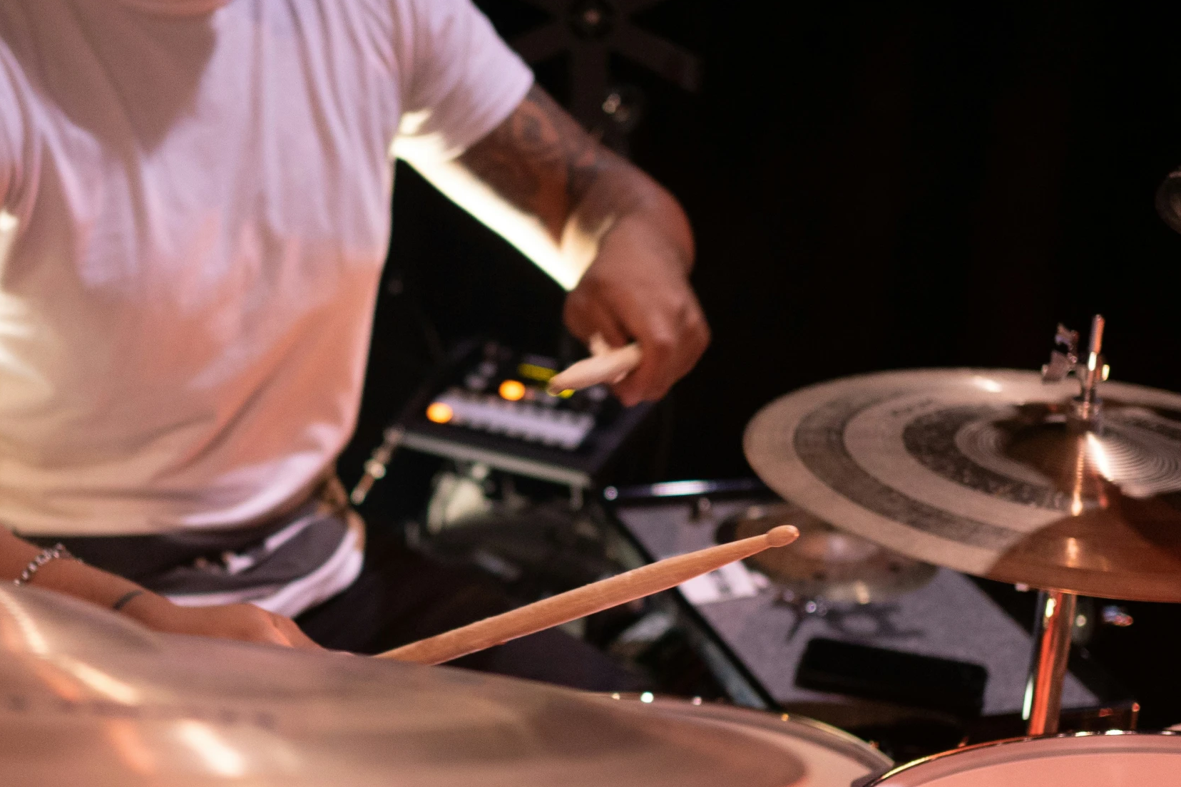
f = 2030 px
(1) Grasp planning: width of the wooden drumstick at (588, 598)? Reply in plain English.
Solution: To fit around the wooden drumstick at (588, 598), the fingers should spread 0.5 inches.
